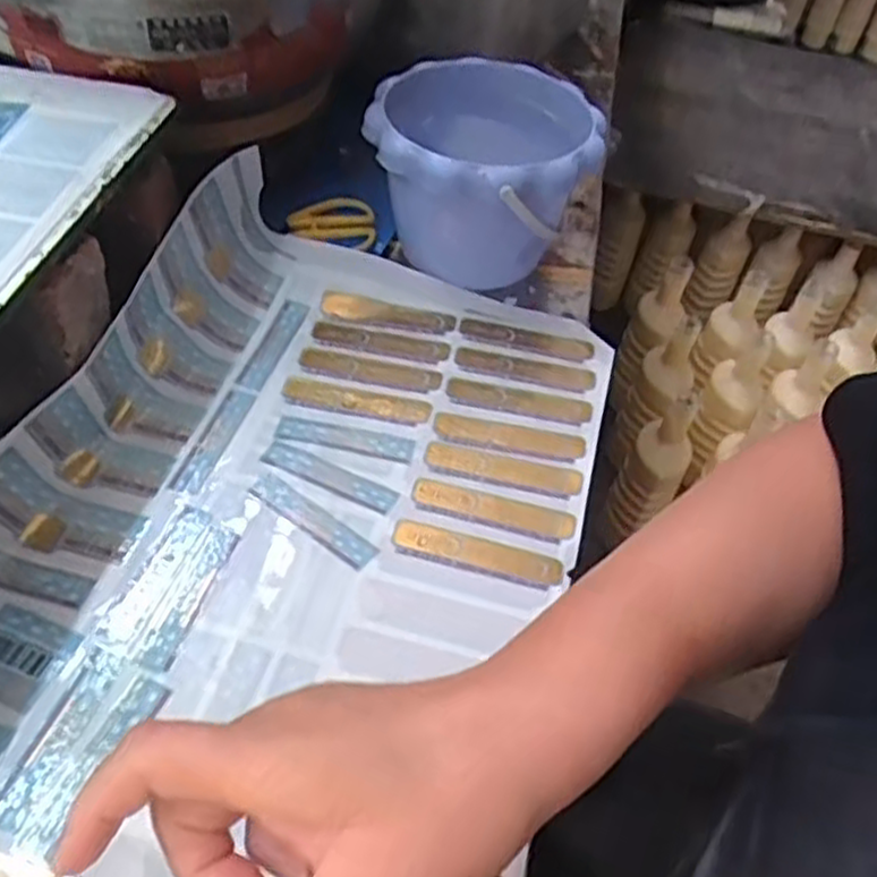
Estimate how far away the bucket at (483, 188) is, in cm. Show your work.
Edge pixels: (361, 133), (607, 133)
True size ≈ 17.4 cm
Size in the image = 607 - 361 = 246 px
Focal length ≈ 840 px
Depth = focal length × true size / size in the image = 840 × 17.4 / 246 = 59.4 cm
